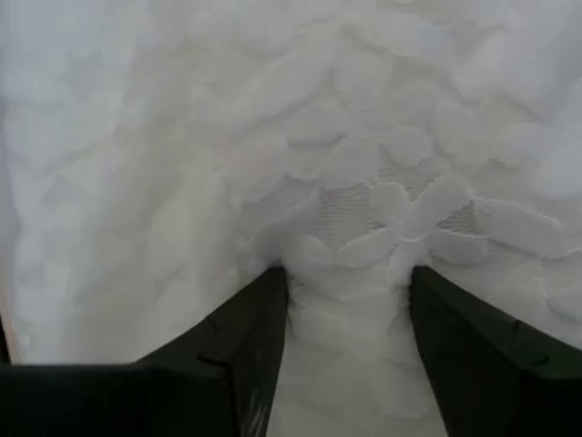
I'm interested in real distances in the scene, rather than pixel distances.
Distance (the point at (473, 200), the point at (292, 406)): 6.3 centimetres
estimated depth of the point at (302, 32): 8.8 centimetres
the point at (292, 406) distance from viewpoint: 9.2 centimetres
